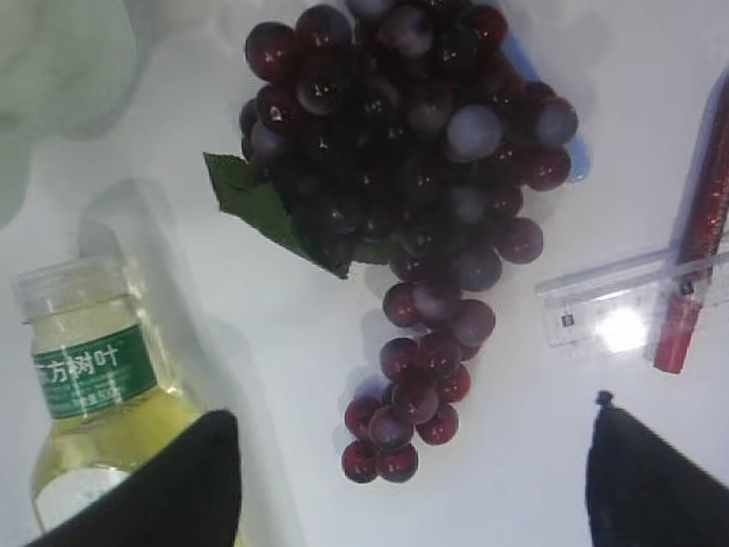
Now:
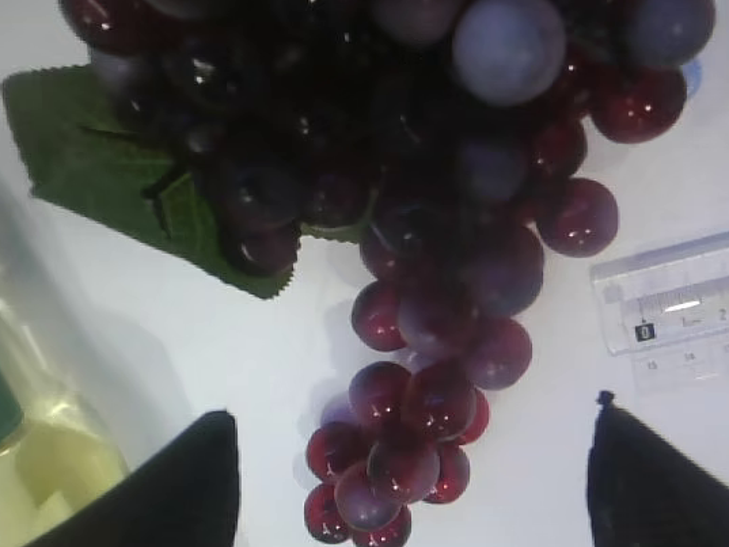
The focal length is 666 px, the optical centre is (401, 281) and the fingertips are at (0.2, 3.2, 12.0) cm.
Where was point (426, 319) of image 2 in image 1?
[431, 292]
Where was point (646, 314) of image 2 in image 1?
[568, 308]
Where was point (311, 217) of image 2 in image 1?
[365, 233]
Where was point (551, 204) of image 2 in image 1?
[504, 232]
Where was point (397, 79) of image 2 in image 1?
[415, 157]
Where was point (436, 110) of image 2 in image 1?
[437, 172]
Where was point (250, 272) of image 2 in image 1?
[329, 261]
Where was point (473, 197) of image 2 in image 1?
[457, 222]
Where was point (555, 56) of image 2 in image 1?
[497, 134]
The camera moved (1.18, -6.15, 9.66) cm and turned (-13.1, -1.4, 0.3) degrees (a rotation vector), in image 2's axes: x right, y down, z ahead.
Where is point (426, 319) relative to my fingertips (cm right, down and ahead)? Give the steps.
Match in image 1: (431, 292)
Lens distortion: small
Corrected for the turn = (431, 292) rotated by (13.1, 1.4, -0.3) degrees = (448, 137)
Parallax in y = 137 − 319 = -182 px
Pixels from centre = 137 − 281 = -144 px
Depth = (focal length × move down − pixels from centre × move ahead) / parallax = (666 × (-6.15) − (-144) × 9.66) / (-182) = (-4095.9 − (-1391.04)) / (-182) = -2704.86 / (-182) = 14.9 cm
Right of the camera = (x − centre x) × depth / focal length = (426 − 401) × 14.9 / 666 = 0.6 cm
Down from the camera = (y − centre y) × depth / focal length = (319 − 281) × 14.9 / 666 = 0.9 cm
Offset = (right, down, depth) − fingertips = (0.6, 0.9, 14.9) − (0.2, 3.2, 12.0) = (0.4, -2.3, 2.9) cm
Between the fingers? no
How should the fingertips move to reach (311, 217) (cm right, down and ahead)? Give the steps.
Match in image 1: (365, 233)
Lens distortion: small
Corrected for the turn = (365, 233) rotated by (13.1, 1.4, -0.3) degrees = (379, 75)
Parallax in y = 75 − 217 = -142 px
Pixels from centre = 75 − 281 = -206 px
Depth = (focal length × move down − pixels from centre × move ahead) / parallax = (666 × (-6.15) − (-206) × 9.66) / (-142) = (-4095.9 − (-1989.96)) / (-142) = -2105.94 / (-142) = 14.8 cm
Right of the camera = (x − centre x) × depth / focal length = (311 − 401) × 14.8 / 666 = -2.0 cm
Down from the camera = (y − centre y) × depth / focal length = (217 − 281) × 14.8 / 666 = -1.4 cm
Offset = (right, down, depth) − fingertips = (-2.0, -1.4, 14.8) − (0.2, 3.2, 12.0) = (-2.2, -4.6, 2.8) cm
Between the fingers? no
